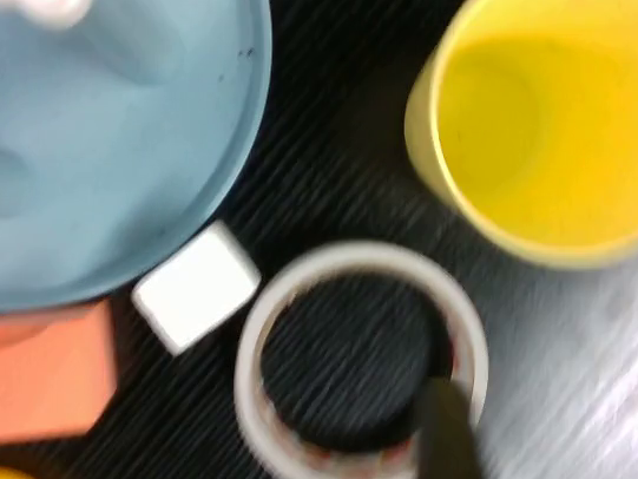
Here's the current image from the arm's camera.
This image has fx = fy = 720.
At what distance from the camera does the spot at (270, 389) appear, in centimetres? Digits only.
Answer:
26.8
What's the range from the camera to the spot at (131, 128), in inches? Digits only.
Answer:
10.0
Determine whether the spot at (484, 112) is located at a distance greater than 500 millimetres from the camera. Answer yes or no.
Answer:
no
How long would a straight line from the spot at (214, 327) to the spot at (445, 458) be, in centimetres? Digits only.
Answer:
16.9
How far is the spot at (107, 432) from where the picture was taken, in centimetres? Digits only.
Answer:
26.3
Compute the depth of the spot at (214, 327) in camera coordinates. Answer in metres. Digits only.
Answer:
0.248
